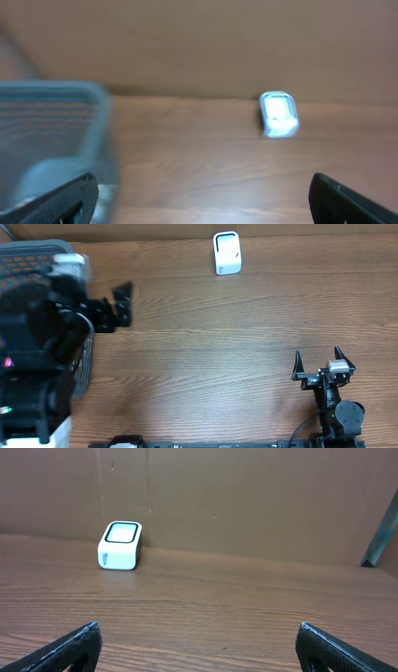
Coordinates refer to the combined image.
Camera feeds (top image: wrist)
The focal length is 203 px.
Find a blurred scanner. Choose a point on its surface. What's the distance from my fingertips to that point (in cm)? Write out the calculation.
Where the fingertips would meet: pixel (197, 184), depth ≈ 9.5 cm
Blurred scanner: pixel (278, 113), depth ≈ 61.9 cm
Ahead = object depth - fingertip depth = 61.9 - 9.5 = 52.4 cm
Right of the fingertips ≈ 24.2 cm
Down from the fingertips ≈ -3.1 cm
Total distance = √(ahead² + right² + down²) = √(52.4² + 24.2² + (-3.1)²) = 57.8 cm
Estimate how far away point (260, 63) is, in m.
0.626
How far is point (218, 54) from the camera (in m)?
0.601
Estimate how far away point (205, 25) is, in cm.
53.0
